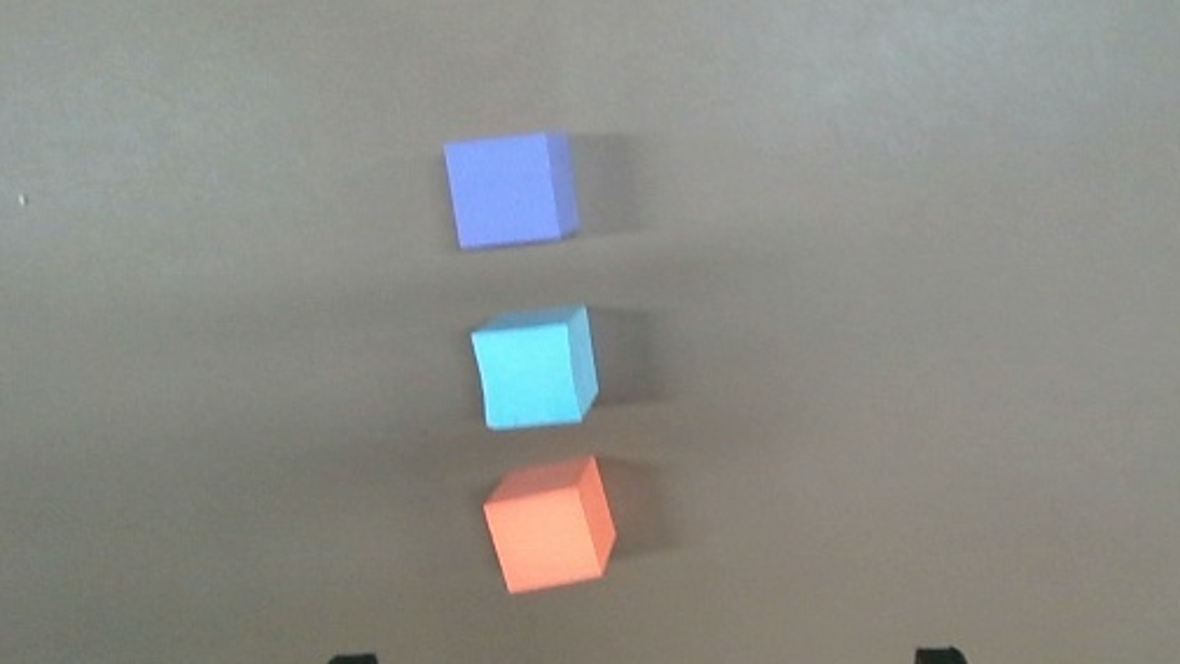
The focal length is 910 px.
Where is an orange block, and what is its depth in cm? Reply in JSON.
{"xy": [550, 520], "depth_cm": 56.1}
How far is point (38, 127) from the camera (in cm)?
58.4
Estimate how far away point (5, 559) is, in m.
0.656
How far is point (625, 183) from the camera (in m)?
0.574
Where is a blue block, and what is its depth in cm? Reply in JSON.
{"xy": [512, 197], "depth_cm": 51.8}
